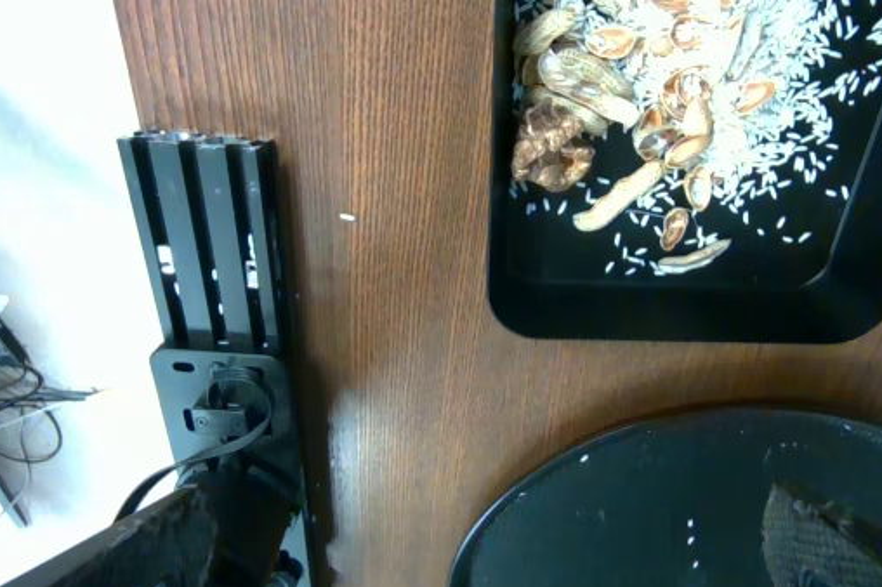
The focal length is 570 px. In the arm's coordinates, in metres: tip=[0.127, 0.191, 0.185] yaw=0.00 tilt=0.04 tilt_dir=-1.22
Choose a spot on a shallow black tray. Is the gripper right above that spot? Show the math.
Shallow black tray: at (811, 294)
Going straight down, the gripper lands at: (487, 199)
Error right in the picture: about 0.168 m
Error up in the picture: about -0.052 m
Picture right, in the arm's axes = (cos(yaw), sin(yaw)) = (cos(0.00), sin(0.00)) = (1.000, 0.000)
Picture up, in the arm's axes = (-sin(yaw), cos(yaw)) = (0.000, 1.000)
Move = error right * picture right + error up * picture up = 0.168 * (1.000, 0.000) + (-0.052) * (0.000, 1.000) = (0.168, -0.052) m
Goal = tip + move = (0.127, 0.191) + (0.168, -0.052) = (0.295, 0.139) m
Distance to move = sqrt(0.168^2 + (-0.052)^2) = 0.176 m
Lined up (within 0.02 m)? 0.176 >= 0.02, so no
